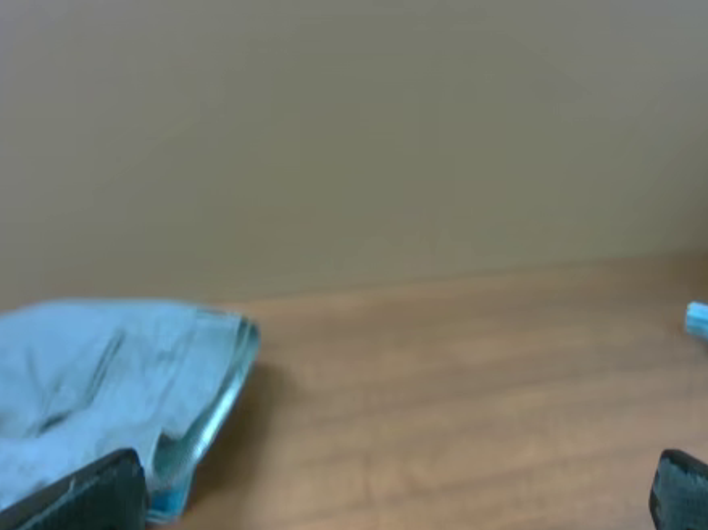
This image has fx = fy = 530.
Input: Is the grey cloth at (x=74, y=379) left or right of the gripper, and by how much? Round it.
Output: Lining my fingers up with the grey cloth at (x=74, y=379) takes a sideways move of 27 centimetres to the left.
Input: What's the forward offset of the grey cloth at (x=74, y=379) from the fingertips along the tool axis? Round it.
Output: The axial distance from the jaws to the grey cloth at (x=74, y=379) is 28 centimetres.
